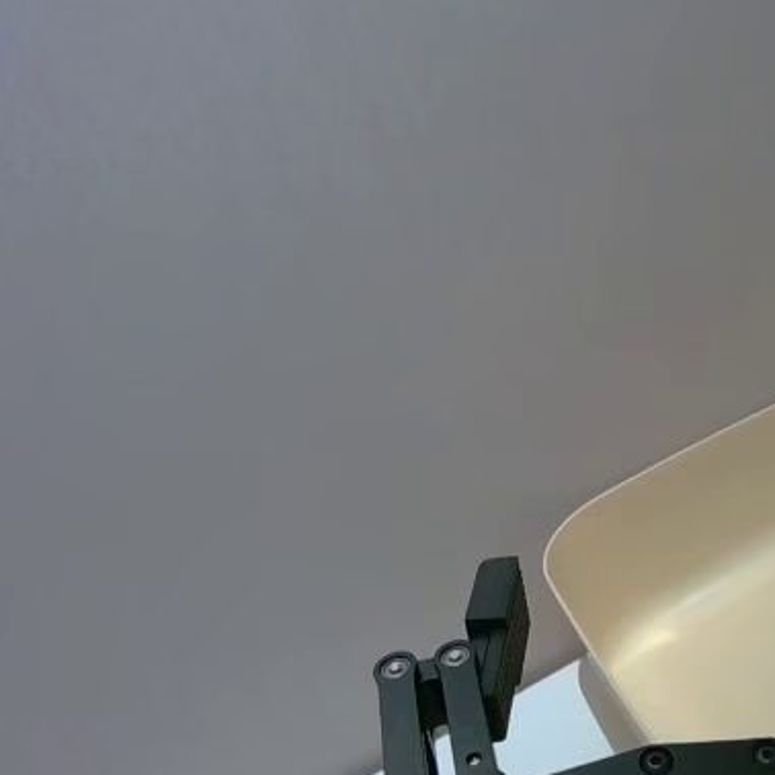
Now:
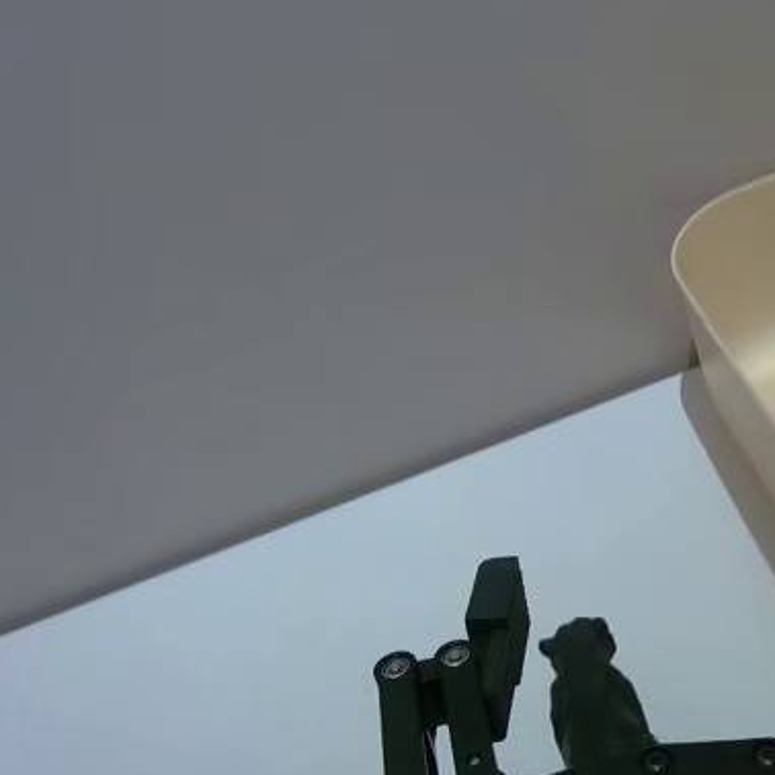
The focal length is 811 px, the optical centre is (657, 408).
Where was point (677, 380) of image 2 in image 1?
[577, 665]
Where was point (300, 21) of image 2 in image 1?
[223, 424]
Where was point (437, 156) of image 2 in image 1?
[340, 508]
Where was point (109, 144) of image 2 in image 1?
[62, 539]
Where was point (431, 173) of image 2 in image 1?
[335, 521]
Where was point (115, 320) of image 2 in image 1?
[53, 689]
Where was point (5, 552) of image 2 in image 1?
out of view
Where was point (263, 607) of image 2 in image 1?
out of view
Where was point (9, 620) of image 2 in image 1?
out of view
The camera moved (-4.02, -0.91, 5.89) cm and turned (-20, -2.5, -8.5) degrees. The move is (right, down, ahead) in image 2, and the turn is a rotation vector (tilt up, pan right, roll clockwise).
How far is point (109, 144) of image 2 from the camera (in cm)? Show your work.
Match in image 1: (62, 539)
Lens distortion: too large to triangulate
Depth ≈ 24.4 cm
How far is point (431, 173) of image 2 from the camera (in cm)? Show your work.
Match in image 1: (335, 521)
Lens distortion: small
Corrected for the turn = (335, 521) rotated by (20, 2.5, 8.5) degrees = (377, 189)
Disparity in x = 377 - 431 = -54 px
Pixels from centre = 377 - 657 = -280 px
Depth = (focal length * move right - pixels from centre * move ahead) / disparity = (811 * (-4.02) - (-280) * 5.89) / (-54) = (-3260.22 - (-1649.2)) / (-54) = -1611.02 / (-54) = 29.8 cm
